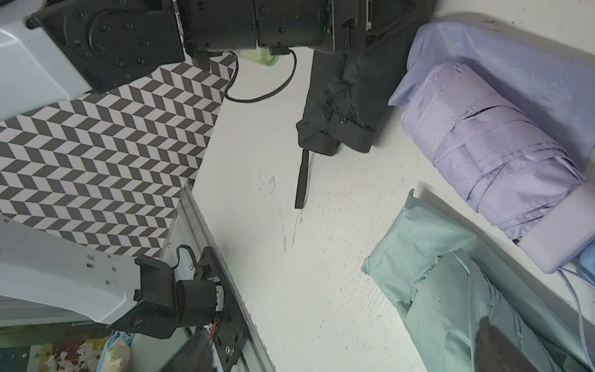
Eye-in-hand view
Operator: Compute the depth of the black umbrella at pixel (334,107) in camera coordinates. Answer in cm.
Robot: Roughly 36.2 centimeters
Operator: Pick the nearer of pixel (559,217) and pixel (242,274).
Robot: Pixel (559,217)
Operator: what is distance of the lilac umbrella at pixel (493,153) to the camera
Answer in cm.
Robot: Roughly 20.9 centimeters
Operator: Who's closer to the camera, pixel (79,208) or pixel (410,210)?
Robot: Pixel (410,210)
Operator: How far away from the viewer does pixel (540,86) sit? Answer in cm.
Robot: Roughly 21.2 centimeters
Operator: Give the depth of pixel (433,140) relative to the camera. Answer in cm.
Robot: Roughly 24.5 centimeters
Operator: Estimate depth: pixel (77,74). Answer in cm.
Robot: Roughly 23.2 centimeters
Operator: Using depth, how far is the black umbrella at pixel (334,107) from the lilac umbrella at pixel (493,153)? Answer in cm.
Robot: Roughly 18.4 centimeters
